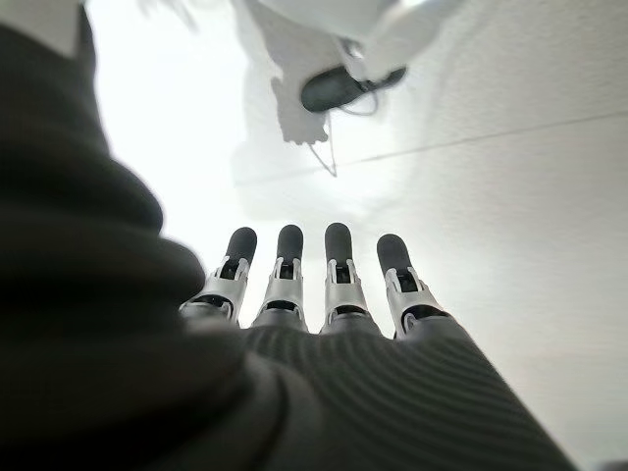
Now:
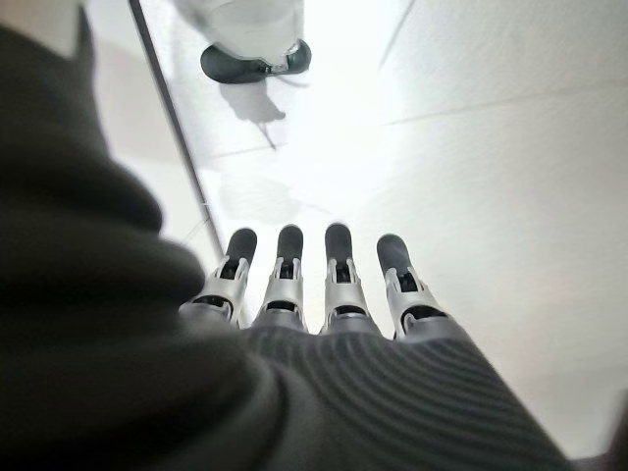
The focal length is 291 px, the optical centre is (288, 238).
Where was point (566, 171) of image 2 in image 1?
[521, 200]
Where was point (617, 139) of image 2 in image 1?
[581, 161]
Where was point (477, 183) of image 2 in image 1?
[419, 215]
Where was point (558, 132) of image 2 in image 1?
[504, 158]
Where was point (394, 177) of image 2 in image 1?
[330, 211]
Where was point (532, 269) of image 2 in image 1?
[500, 311]
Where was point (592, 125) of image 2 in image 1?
[545, 147]
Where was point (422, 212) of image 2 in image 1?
[364, 247]
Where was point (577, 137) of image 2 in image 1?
[528, 162]
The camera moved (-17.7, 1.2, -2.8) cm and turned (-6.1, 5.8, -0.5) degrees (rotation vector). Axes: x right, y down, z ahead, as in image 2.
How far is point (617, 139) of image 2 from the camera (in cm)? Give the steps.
Match in image 1: (581, 161)
Lens distortion: too large to triangulate
Estimated depth ~ 49.8 cm
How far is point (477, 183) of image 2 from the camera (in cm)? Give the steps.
Match in image 1: (419, 215)
Lens distortion: small
Without the rotation = (419, 215) rotated by (6.1, -5.8, 0.5) degrees = (387, 186)
Parallax in x = 387 - 477 = -90 px
Pixels from centre = 387 - 288 = 99 px
Depth = (focal length * move right - pixels from centre * move ahead) / parallax = (291 * (-17.7) - 99 * (-2.8)) / (-90) = (-5150.7 - (-277.2)) / (-90) = -4873.5 / (-90) = 54.1 cm
